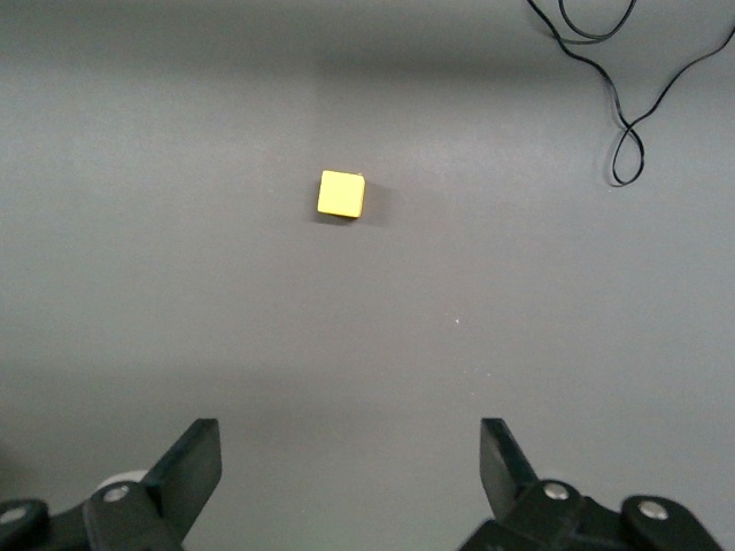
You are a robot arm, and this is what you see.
I want to know how far the block at 342,195 is from the camera. I need it in m. Leave out the unit.
Answer: 0.537
is point 86,289 further away than 0.4m from cam
Answer: yes
Estimate depth: point 685,433. I need it in m. Leave out the unit.
Answer: 0.607
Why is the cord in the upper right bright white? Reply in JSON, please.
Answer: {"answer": "The cord in the upper right isn't white; it is black."}
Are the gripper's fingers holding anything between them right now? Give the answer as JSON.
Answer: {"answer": "no"}
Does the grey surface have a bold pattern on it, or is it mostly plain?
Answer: The grey surface is mostly plain, with only soft shading and a few tiny pale specks.
